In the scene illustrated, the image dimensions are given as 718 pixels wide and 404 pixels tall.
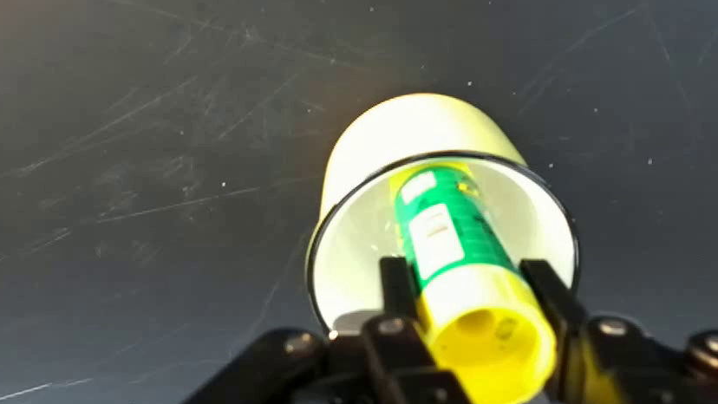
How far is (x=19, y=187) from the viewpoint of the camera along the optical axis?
11.70 inches

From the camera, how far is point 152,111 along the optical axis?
282 millimetres

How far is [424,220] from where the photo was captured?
170 mm

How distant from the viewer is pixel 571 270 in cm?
20.5

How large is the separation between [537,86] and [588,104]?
0.025m

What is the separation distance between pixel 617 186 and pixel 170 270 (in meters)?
0.222

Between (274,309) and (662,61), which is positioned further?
(274,309)

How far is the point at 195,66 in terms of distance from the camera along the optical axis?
27.4cm

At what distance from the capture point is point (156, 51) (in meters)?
0.271

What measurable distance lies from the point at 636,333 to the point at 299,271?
0.700 ft

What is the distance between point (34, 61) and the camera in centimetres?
27.1

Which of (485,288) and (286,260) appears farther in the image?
(286,260)

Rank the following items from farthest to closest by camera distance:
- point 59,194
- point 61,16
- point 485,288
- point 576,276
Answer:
point 59,194 > point 61,16 > point 576,276 > point 485,288

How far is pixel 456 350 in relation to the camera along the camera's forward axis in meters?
0.147

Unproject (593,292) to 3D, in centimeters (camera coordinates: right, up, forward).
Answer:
(12.1, -4.7, 32.9)

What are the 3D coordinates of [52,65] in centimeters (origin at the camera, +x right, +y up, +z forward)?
(-13.0, 5.8, 27.2)

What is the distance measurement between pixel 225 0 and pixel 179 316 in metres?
0.164

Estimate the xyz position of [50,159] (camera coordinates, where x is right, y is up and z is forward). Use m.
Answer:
(-0.141, 0.019, 0.291)

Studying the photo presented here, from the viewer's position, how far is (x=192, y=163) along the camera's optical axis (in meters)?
0.293

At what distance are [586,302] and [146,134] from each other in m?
0.234

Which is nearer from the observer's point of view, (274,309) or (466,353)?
(466,353)

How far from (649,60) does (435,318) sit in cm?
19.6

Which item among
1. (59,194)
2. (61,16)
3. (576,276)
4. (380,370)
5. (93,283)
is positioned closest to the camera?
(380,370)
